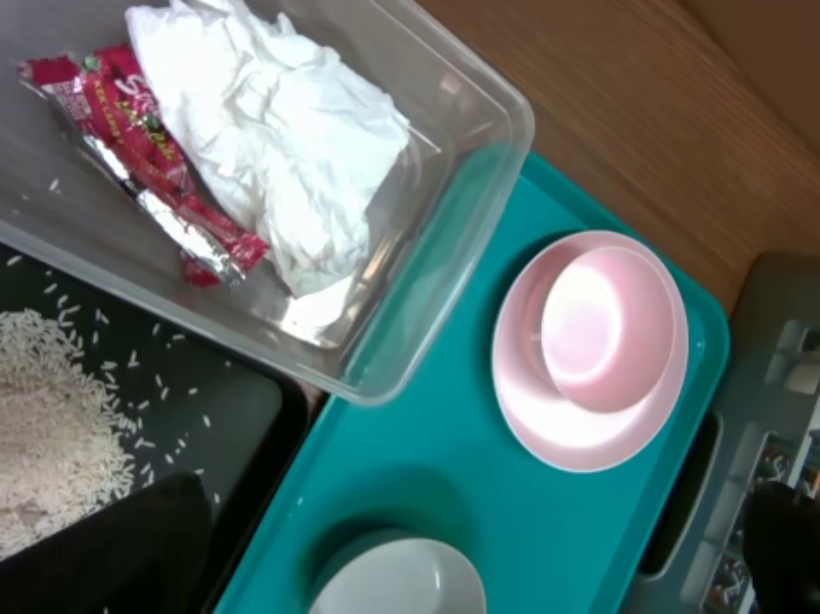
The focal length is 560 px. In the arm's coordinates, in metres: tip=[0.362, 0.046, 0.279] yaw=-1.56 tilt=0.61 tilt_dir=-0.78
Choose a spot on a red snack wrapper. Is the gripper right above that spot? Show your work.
Red snack wrapper: at (94, 85)
Going straight down, the gripper lands at: (287, 352)
Error right in the picture ≈ -0.088 m
Error up in the picture ≈ 0.131 m
Picture right, in the arm's axes = (cos(yaw), sin(yaw)) = (cos(-1.56), sin(-1.56)) = (0.011, -1.000)
Picture up, in the arm's axes = (-sin(yaw), cos(yaw)) = (1.000, 0.011)
Move = error right · picture right + error up · picture up = -0.088 · (0.011, -1.000) + 0.131 · (1.000, 0.011) = (0.130, 0.089) m
New position = tip + move = (0.362, 0.046) + (0.130, 0.089) = (0.492, 0.135) m
Length of the move = √(0.130² + 0.089²) = 0.158 m
Lined up (within 0.02 m)? 0.158 ≥ 0.02, so no
